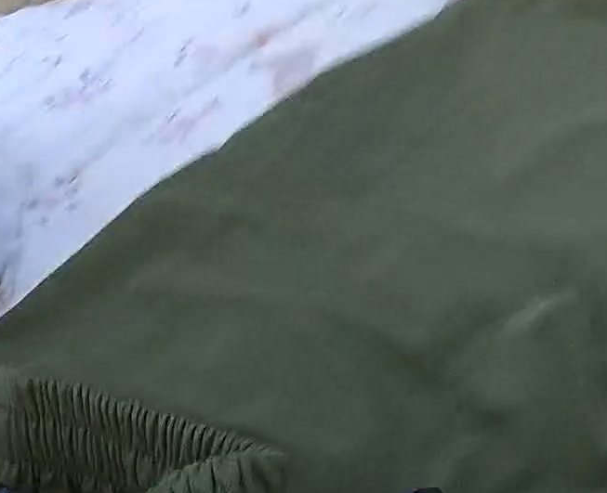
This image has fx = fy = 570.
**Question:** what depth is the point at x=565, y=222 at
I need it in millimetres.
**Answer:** 229 millimetres

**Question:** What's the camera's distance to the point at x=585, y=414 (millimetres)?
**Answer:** 169 millimetres

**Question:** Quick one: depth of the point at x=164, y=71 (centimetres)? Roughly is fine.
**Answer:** 41 centimetres

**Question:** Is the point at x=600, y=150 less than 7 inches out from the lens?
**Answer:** no

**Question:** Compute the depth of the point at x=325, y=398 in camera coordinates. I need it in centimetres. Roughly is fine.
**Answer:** 19 centimetres

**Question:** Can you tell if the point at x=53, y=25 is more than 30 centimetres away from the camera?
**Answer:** yes

